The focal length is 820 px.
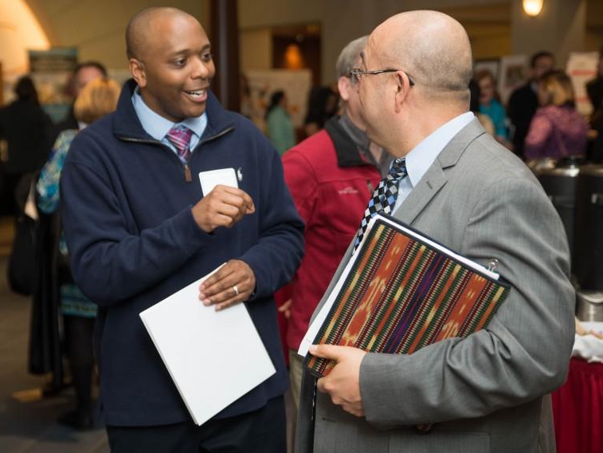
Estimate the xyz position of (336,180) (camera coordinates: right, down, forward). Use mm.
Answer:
(108, -142, 2537)

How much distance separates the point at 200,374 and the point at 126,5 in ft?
44.2

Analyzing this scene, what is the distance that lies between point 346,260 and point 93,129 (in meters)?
0.78

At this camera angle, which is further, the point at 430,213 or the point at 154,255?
the point at 154,255

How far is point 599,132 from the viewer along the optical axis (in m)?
7.20

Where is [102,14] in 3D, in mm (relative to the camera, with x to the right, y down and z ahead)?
(-3504, -3723, 14171)

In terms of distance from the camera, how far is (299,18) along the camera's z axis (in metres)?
13.5

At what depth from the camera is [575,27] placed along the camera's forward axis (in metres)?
10.4

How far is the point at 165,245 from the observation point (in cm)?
178

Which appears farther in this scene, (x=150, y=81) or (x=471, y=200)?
(x=150, y=81)

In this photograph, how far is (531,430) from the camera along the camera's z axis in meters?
1.47

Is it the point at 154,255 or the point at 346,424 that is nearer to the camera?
the point at 346,424

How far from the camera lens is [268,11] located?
1426 centimetres

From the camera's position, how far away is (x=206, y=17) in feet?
49.4

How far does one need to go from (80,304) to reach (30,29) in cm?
1132

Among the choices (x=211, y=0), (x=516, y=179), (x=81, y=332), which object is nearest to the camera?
(x=516, y=179)

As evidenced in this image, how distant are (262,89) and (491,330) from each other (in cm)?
1074

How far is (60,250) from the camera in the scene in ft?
11.9

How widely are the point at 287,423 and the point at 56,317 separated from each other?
1.23 m

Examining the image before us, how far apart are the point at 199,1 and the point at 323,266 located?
43.7ft

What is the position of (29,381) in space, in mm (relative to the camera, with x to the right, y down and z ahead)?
(-1577, 897, 4671)

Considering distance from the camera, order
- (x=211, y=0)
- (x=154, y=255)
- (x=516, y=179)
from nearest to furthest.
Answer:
1. (x=516, y=179)
2. (x=154, y=255)
3. (x=211, y=0)

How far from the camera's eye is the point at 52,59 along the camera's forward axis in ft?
37.4
